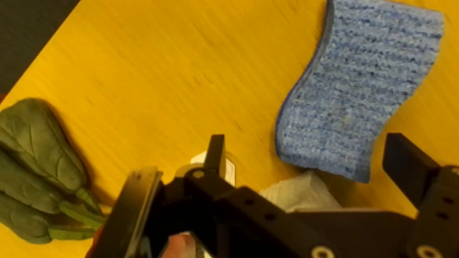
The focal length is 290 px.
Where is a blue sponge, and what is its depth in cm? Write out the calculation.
Pixel: (368, 68)
Opposite edges: (322, 169), (391, 1)
Apparent size = √((391 - 322)² + (169 - 1)²) = 182 px
True size ≈ 10.7 cm
Depth = focal length × true size / apparent size = 290 × 10.7 / 182 = 17.0 cm
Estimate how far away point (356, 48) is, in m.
0.17
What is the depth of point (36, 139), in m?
0.22
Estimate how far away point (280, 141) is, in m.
0.19
